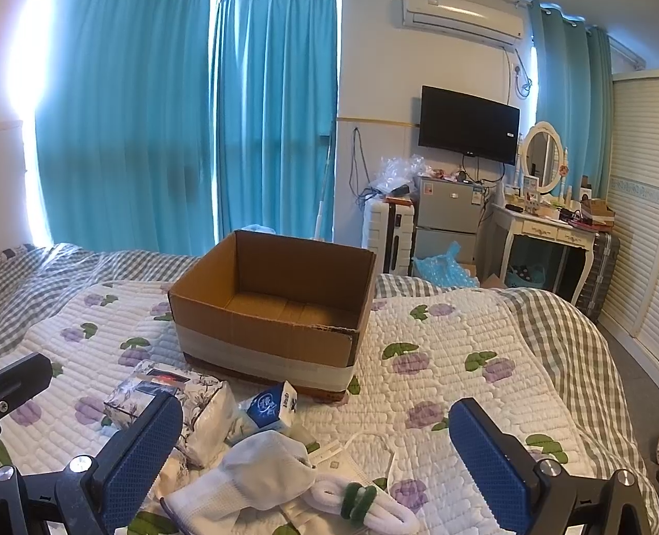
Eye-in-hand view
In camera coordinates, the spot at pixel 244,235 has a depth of 0.48 meters.
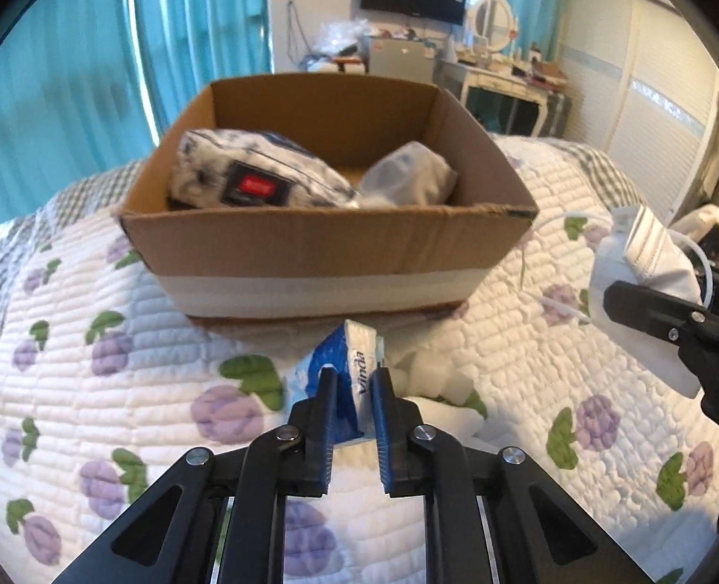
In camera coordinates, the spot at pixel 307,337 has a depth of 0.20 meters.
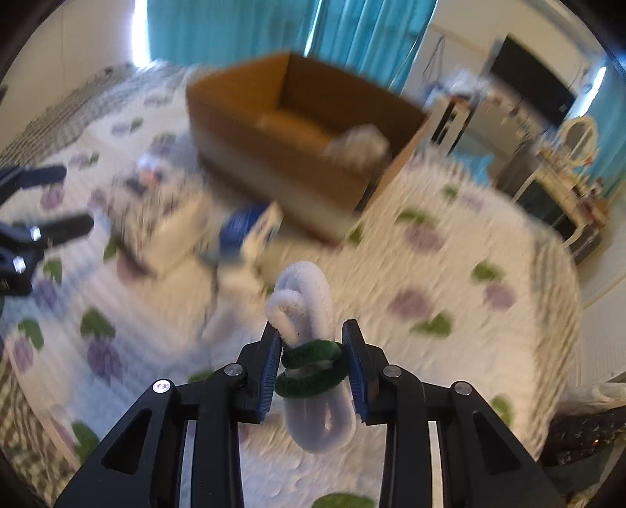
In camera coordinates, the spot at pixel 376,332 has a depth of 0.21 meters.
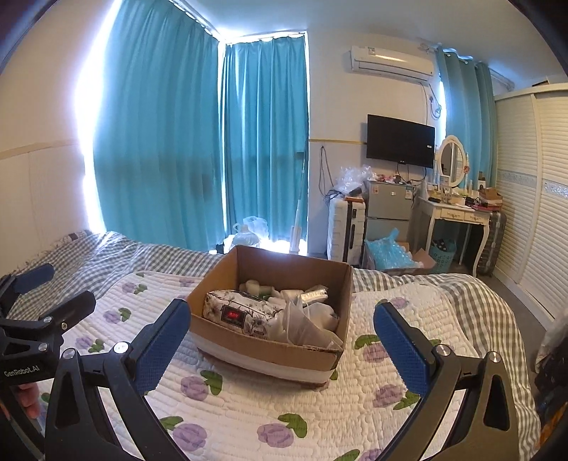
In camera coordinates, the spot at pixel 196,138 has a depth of 1.70 meters.
